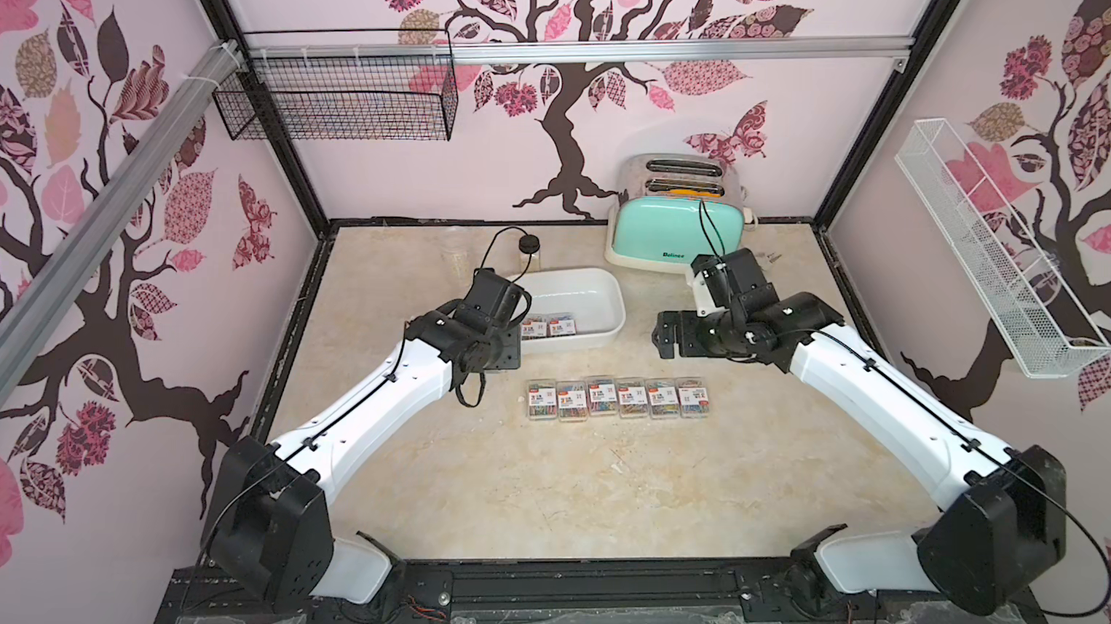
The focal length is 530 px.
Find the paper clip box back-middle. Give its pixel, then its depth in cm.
(664, 394), 93.1 cm
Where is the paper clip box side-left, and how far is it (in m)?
(570, 398), 0.929 m
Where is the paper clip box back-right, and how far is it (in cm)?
(633, 393), 93.4 cm
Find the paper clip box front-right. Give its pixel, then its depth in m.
(694, 403), 0.923 m
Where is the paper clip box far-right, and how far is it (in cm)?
(601, 393), 93.3 cm
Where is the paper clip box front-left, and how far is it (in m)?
(542, 395), 0.930 m
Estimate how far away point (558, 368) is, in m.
1.002
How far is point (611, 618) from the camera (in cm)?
74.1
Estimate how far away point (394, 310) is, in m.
1.085
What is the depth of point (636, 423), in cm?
92.6
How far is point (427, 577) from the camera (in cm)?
76.3
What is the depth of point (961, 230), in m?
0.849
